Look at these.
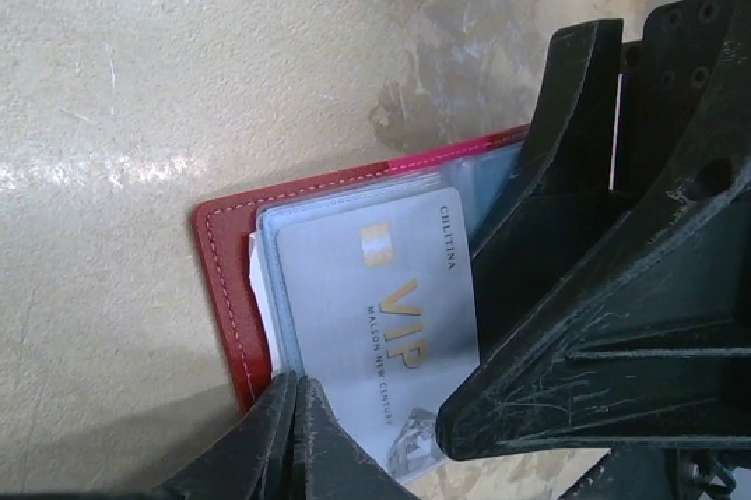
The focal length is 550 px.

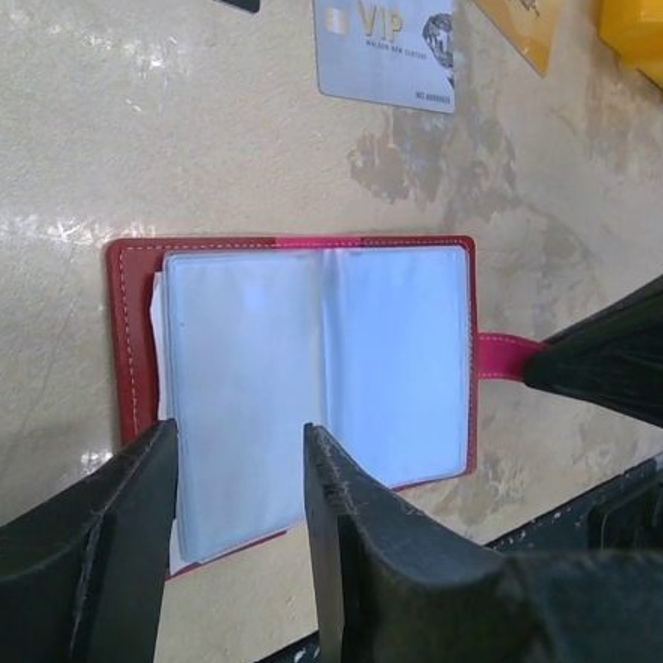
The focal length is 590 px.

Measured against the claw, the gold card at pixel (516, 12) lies right.
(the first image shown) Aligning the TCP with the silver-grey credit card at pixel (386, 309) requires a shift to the right.
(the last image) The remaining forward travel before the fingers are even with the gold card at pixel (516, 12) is 235 mm.
